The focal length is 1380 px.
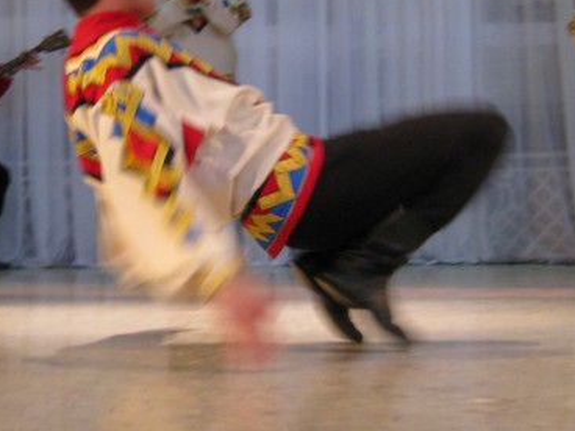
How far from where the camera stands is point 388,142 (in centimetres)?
263

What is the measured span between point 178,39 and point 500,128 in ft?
9.10

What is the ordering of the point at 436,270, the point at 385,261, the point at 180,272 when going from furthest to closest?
1. the point at 436,270
2. the point at 385,261
3. the point at 180,272

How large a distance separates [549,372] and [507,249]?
3959 mm

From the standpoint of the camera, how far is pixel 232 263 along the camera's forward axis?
2037 mm

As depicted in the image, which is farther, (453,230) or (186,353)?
(453,230)

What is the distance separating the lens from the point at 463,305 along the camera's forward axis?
150 inches

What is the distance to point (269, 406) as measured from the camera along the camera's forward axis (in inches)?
78.7

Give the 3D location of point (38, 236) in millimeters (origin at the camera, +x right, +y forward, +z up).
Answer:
(-1117, 6171, -95)

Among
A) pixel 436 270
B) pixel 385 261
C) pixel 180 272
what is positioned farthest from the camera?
pixel 436 270

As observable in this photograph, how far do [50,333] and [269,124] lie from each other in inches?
34.0

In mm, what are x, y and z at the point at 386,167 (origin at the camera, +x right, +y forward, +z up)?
(186, 2615, 90)

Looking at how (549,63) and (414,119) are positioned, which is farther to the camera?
(549,63)

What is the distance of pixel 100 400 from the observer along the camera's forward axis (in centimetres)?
207

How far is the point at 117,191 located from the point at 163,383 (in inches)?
12.8

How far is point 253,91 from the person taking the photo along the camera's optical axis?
256 cm

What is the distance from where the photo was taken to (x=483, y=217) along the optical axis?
6.21 m

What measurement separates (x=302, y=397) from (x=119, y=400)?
27cm

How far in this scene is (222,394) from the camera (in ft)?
7.02

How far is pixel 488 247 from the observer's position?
6219 millimetres

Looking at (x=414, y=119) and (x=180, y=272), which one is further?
(x=414, y=119)

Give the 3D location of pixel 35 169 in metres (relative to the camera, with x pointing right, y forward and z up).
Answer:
(-1.13, 6.17, 0.21)

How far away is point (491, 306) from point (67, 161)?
293 centimetres
